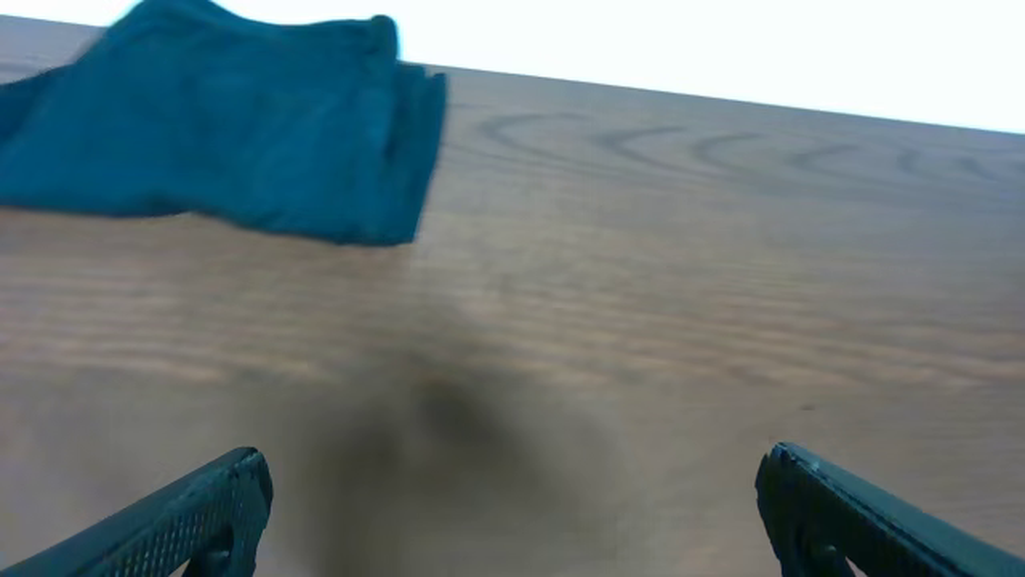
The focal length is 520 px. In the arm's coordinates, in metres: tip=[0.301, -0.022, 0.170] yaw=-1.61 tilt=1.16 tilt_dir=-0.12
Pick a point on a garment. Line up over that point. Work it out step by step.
Garment: at (236, 119)
Where the gripper would land: below the image
Gap right in the image ≈ -0.180 m
Gap up in the image ≈ 0.300 m
Image right, in the arm's axes = (cos(yaw), sin(yaw)) = (cos(-1.61), sin(-1.61)) = (-0.039, -0.999)
Image up, in the arm's axes = (-sin(yaw), cos(yaw)) = (0.999, -0.039)
Move = gap right · image right + gap up · image up = -0.180 · (-0.039, -0.999) + 0.300 · (0.999, -0.039) = (0.307, 0.168) m
Target = tip + move = (0.301, -0.022) + (0.307, 0.168) = (0.608, 0.146) m
Distance to move = √(0.307² + 0.168²) = 0.350 m
Already lined up (within 0.02 m)? 0.350 ≥ 0.02, so no
